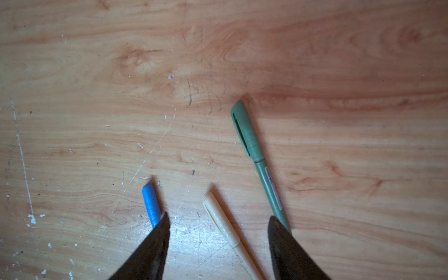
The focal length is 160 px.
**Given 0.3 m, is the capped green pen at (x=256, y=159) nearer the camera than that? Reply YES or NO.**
YES

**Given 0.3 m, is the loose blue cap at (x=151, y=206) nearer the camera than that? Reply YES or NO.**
YES

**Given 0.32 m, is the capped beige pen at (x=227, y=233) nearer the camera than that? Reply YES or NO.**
YES

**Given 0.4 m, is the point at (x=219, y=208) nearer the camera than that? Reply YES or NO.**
YES

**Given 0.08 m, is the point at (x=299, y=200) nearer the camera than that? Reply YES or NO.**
NO

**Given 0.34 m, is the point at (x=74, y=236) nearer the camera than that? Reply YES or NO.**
YES

